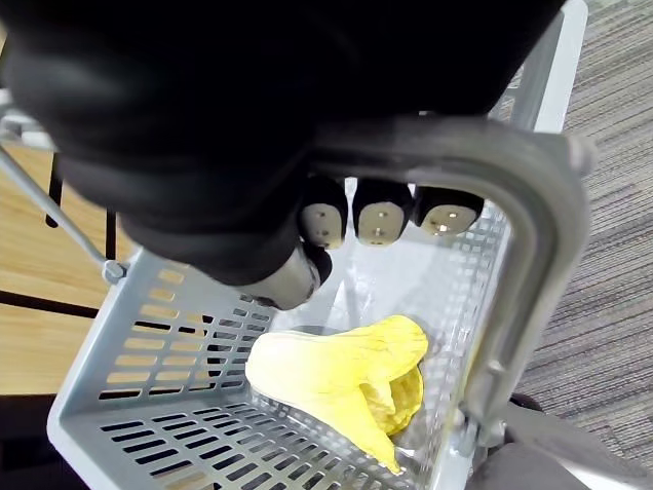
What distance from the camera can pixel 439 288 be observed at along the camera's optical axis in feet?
1.096

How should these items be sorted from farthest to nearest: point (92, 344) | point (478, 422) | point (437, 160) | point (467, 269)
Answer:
point (467, 269) > point (92, 344) > point (478, 422) > point (437, 160)

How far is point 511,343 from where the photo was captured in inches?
3.46

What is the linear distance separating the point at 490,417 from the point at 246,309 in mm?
281

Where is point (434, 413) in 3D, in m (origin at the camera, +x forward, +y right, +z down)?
(0.310, 0.109, 0.170)

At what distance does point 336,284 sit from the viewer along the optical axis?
38.5 centimetres

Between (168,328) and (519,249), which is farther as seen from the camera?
(168,328)

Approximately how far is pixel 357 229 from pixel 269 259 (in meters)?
0.032

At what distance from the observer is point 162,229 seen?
0.198 ft

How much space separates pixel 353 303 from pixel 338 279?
3.5 cm

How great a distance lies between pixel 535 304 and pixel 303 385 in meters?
0.264

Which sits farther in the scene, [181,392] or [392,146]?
[181,392]

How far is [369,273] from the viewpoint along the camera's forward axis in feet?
1.222

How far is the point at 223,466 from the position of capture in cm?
25.0

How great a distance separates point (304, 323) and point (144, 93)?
367mm

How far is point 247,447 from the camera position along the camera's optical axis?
0.276 meters

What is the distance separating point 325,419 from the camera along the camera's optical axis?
0.932 feet

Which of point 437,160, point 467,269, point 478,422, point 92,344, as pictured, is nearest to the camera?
point 437,160

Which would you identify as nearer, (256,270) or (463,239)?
(256,270)

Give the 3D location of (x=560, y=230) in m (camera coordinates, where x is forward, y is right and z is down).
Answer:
(0.063, 0.046, -0.003)

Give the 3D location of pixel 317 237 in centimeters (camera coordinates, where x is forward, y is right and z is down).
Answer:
(9.9, -0.3, -0.2)

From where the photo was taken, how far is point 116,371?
0.257m

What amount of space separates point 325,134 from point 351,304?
1.067ft
